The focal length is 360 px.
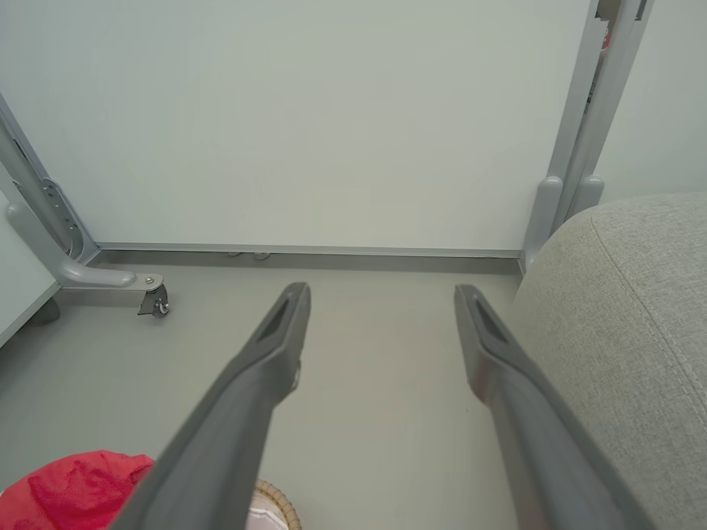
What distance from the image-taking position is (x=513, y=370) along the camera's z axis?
0.076 meters

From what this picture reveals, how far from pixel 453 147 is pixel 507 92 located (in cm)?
10.9

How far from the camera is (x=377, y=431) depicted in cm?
52.7

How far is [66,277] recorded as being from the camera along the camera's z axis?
71.3 centimetres

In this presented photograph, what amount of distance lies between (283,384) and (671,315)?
0.281m

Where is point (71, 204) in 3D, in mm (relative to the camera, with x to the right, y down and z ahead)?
(-591, -128, 770)

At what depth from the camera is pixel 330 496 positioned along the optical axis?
46.9cm

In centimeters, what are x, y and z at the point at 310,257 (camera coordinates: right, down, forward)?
(-9.9, -1.6, 85.1)

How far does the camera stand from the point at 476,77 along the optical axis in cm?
51.9

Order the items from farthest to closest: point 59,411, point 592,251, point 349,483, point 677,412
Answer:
point 59,411 → point 349,483 → point 592,251 → point 677,412

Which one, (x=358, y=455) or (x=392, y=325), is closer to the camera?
(x=358, y=455)

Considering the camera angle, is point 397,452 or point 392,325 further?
point 392,325

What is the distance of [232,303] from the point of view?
0.760 metres

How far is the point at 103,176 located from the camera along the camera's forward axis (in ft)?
2.346

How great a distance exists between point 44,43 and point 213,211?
1.192 ft

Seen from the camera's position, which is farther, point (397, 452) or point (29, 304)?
point (29, 304)

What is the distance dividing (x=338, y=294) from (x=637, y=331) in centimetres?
55.6

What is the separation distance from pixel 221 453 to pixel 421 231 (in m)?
0.662

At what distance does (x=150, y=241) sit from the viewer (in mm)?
809

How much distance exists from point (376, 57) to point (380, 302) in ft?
1.399

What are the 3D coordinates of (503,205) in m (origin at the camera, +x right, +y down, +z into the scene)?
(0.270, -0.107, 0.641)

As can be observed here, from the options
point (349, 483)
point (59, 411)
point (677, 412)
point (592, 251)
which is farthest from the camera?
point (59, 411)

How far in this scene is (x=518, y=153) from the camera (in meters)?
0.579
